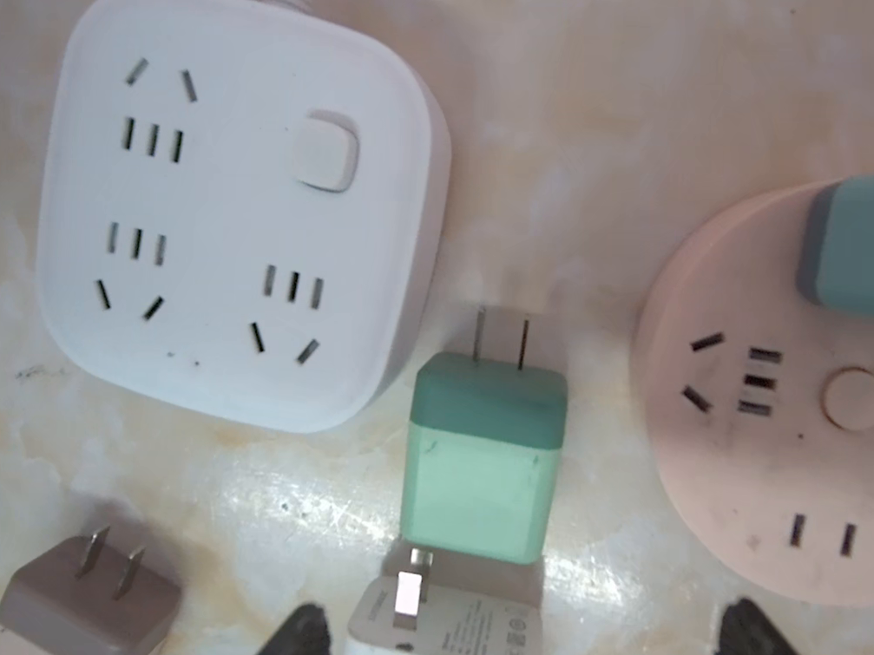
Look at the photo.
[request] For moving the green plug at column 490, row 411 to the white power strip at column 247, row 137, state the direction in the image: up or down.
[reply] Up
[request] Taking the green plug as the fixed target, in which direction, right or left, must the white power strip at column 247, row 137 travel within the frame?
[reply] Right
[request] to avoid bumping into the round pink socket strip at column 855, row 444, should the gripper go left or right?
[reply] Left
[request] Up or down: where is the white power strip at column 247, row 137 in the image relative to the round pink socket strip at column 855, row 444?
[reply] Up
